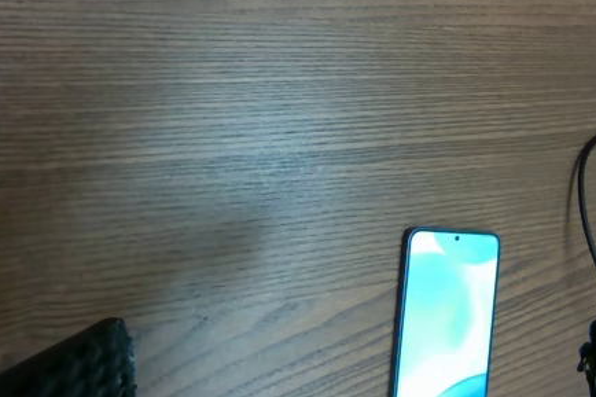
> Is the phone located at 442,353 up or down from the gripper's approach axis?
down
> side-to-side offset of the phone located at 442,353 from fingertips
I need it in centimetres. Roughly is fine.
7 centimetres to the right
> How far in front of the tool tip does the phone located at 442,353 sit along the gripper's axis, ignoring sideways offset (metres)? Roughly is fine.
0.15 metres
